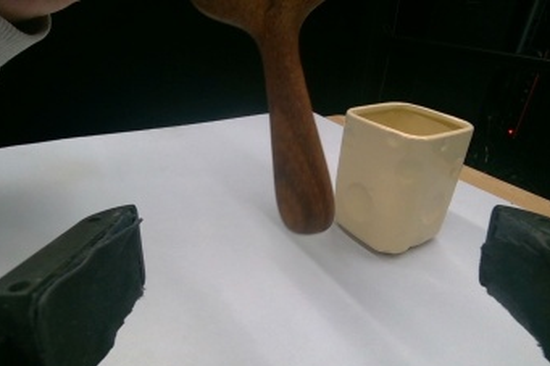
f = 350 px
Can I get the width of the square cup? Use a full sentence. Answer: The true width of the square cup is 9.7 cm.
